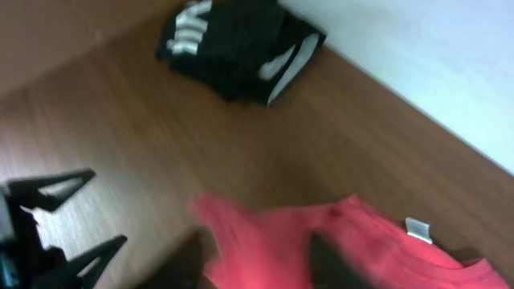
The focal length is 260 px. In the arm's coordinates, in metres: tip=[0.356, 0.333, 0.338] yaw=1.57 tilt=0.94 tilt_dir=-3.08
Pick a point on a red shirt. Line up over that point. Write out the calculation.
Red shirt: at (261, 262)
Where the gripper would land: (271, 276)
Error right in the image ≈ -0.016 m
Error up in the image ≈ 0.020 m
Image right, in the arm's axes = (cos(yaw), sin(yaw)) = (cos(1.57), sin(1.57)) = (0.001, 1.000)
Image up, in the arm's axes = (-sin(yaw), cos(yaw)) = (-1.000, 0.001)
Move = error right × image right + error up × image up = -0.016 × (0.001, 1.000) + 0.020 × (-1.000, 0.001) = (-0.020, -0.016) m
Target = tip + move = (0.356, 0.333) + (-0.020, -0.016) = (0.336, 0.317) m
Length of the move = √((-0.020)² + (-0.016)²) = 0.026 m
Lined up before the move (within 0.02 m)? 0.026 ≥ 0.02, so no
